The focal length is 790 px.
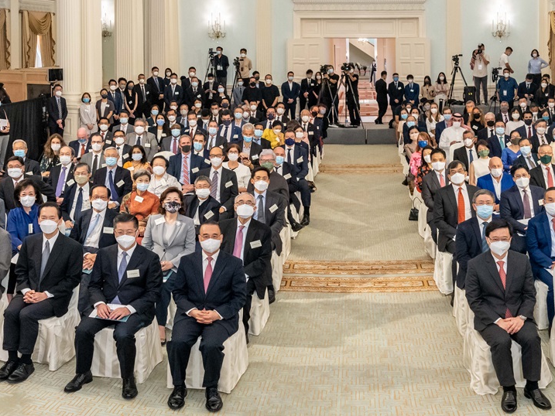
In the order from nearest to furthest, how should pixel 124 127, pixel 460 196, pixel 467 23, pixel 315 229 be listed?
1. pixel 460 196
2. pixel 315 229
3. pixel 124 127
4. pixel 467 23

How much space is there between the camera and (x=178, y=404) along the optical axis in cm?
596

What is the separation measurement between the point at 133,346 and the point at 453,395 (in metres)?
2.46

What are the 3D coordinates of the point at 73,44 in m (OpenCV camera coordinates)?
(-4.17, -3.39, 16.92)

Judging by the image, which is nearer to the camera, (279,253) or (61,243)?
(61,243)

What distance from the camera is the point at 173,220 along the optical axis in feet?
24.7

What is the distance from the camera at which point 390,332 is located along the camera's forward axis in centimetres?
737

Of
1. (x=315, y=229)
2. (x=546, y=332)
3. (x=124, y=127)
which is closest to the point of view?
(x=546, y=332)

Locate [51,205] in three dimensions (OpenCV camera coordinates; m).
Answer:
(-1.86, -0.03, 6.87)

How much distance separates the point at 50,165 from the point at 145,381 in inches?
251

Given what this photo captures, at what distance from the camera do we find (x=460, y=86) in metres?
22.9

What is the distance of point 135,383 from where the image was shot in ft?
20.6

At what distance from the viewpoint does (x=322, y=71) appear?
783 inches

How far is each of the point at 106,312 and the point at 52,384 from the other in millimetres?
715

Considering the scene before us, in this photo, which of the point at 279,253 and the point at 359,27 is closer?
the point at 279,253

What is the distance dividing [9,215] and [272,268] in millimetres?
2656

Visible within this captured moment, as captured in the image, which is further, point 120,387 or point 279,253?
point 279,253

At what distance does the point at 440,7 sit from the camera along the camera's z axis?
22.8m

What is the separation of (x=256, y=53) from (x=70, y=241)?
56.6 ft

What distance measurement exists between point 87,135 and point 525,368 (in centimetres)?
846

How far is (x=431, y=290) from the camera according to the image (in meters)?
8.55

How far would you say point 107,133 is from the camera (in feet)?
44.3

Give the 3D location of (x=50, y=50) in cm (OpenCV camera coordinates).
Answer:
(-660, -465, 2419)
